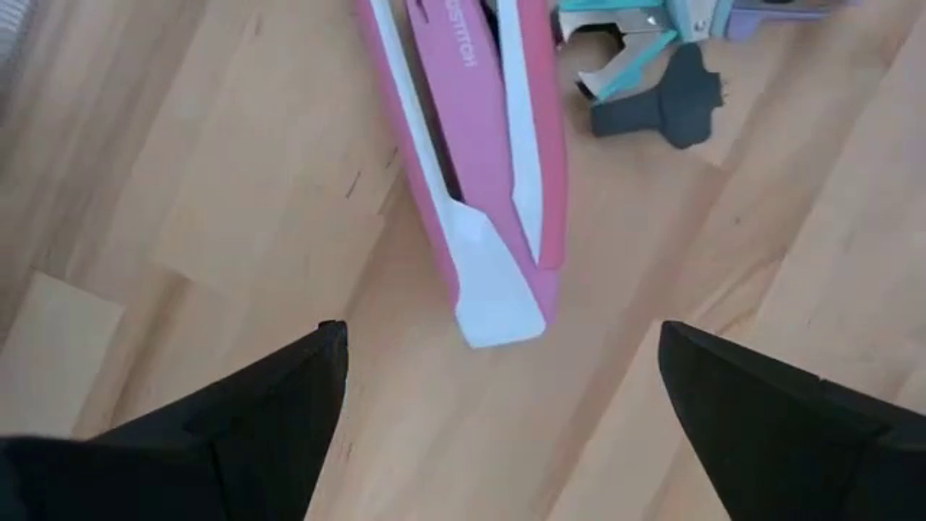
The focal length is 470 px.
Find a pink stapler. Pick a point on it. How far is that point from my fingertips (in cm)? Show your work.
Where the fingertips would meet: at (510, 347), depth ≈ 11.0 cm
Pink stapler: at (486, 161), depth ≈ 17.8 cm
Ahead = object depth - fingertip depth = 17.8 - 11.0 = 6.8 cm
Right of the fingertips ≈ -0.3 cm
Down from the fingertips ≈ -5.9 cm
Straight-line distance = √(ahead² + right² + down²) = √(6.8² + (-0.3)² + (-5.9)²) = 9.0 cm
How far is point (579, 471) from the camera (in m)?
0.234
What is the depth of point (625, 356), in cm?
22.9
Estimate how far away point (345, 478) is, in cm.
22.7
